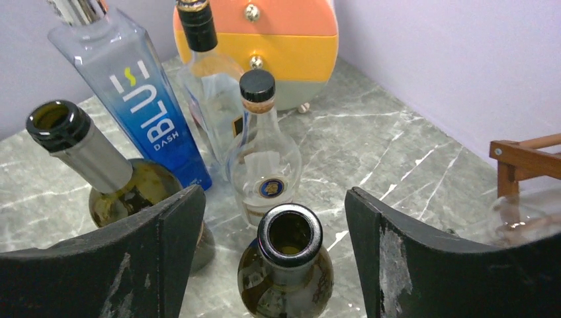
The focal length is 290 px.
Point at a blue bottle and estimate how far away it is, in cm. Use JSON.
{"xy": [104, 43], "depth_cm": 21.4}
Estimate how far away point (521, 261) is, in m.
0.043
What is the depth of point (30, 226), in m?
0.417
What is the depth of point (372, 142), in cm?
50.9
